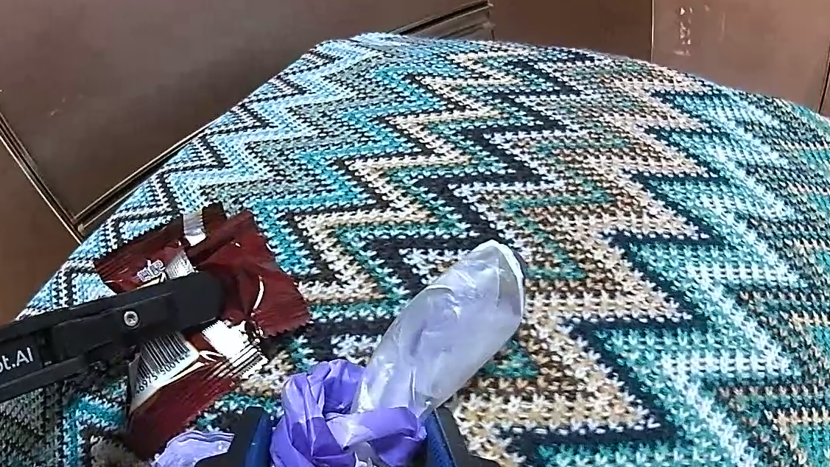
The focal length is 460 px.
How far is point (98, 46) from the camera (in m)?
0.30
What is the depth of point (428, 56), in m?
0.27
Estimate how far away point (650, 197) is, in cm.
15.4
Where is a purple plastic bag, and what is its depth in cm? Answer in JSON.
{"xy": [322, 444], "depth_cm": 10.3}
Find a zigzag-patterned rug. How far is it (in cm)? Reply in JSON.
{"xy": [715, 361], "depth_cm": 10.7}
